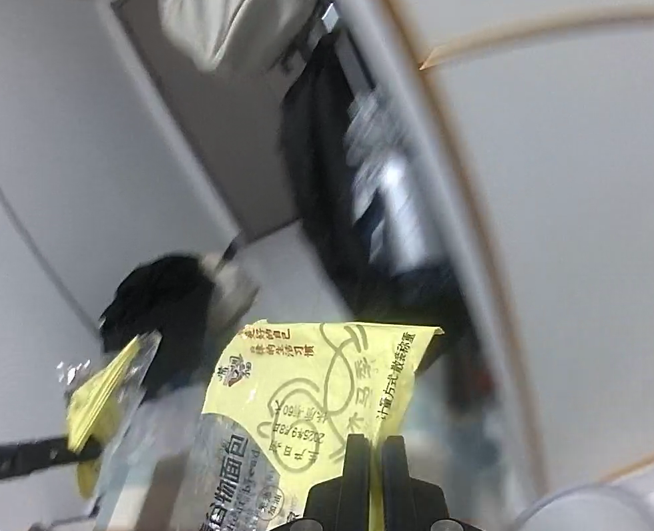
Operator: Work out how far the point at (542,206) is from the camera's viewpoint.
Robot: That's 26.5 cm.
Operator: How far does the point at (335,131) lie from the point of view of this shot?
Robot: 43.8 cm.
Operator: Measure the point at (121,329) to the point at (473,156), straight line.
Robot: Roughly 127.7 cm in a straight line.
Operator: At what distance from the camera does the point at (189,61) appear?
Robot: That's 221.1 cm.
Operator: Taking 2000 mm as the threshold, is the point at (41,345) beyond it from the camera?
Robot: no
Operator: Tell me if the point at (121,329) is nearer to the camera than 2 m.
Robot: yes
